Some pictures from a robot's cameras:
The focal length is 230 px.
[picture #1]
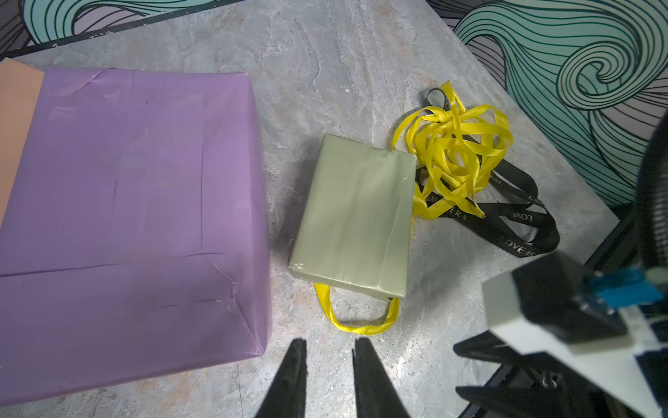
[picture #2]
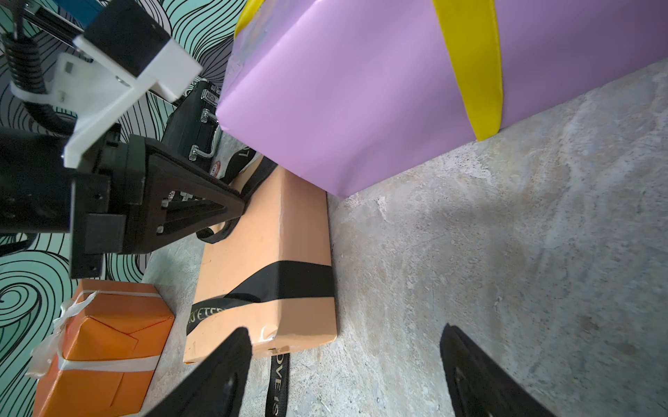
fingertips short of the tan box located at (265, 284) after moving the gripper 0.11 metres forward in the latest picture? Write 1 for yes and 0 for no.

0

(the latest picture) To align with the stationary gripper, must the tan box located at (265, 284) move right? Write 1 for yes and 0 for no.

1

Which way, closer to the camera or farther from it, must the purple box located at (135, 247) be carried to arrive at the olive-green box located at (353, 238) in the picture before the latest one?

farther

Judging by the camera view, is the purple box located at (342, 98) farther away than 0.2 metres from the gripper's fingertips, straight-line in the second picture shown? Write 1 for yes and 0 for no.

0

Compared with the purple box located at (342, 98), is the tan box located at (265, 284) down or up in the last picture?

down

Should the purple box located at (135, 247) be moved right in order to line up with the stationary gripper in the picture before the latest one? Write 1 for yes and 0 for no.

1

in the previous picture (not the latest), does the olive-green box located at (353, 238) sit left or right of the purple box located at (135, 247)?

right

